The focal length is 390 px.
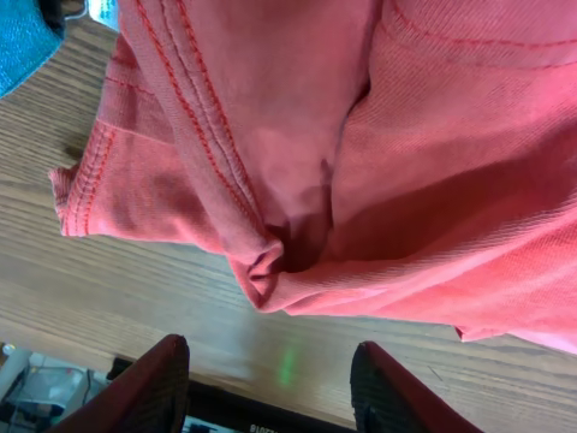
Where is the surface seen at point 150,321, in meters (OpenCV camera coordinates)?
(-0.096, 0.073, 0.268)

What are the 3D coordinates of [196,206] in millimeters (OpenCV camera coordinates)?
(-35, -4, 147)

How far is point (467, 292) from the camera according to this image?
142mm

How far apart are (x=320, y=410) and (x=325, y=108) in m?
0.29

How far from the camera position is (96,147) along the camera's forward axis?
0.13 m

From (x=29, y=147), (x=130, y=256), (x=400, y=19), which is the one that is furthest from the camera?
(x=130, y=256)

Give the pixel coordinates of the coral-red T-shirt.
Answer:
(428,158)

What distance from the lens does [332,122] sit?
113 mm

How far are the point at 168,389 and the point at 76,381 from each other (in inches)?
109.51

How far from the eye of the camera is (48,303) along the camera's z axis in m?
0.28

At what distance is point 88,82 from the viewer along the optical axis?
0.14m

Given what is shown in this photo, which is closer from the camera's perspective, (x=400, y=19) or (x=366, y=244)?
(x=400, y=19)

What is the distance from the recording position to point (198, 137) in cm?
12.3

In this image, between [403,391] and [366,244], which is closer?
[403,391]

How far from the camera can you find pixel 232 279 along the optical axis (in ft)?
0.69

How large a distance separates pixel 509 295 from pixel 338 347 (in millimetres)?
125

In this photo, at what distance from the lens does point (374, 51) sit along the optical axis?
0.10 metres

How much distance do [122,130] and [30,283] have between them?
0.20m
